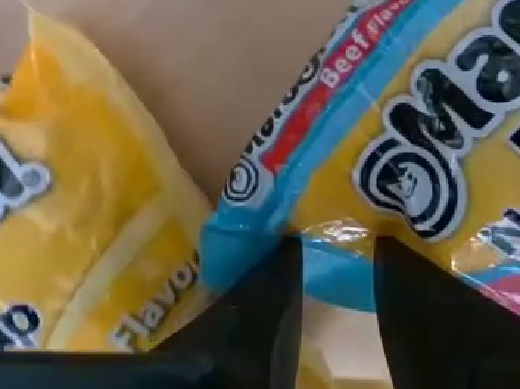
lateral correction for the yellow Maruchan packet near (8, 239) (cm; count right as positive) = -6.1
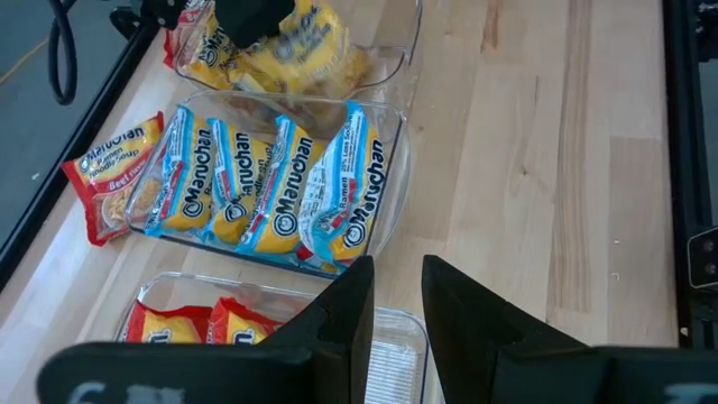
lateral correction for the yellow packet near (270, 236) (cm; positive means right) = -8.7
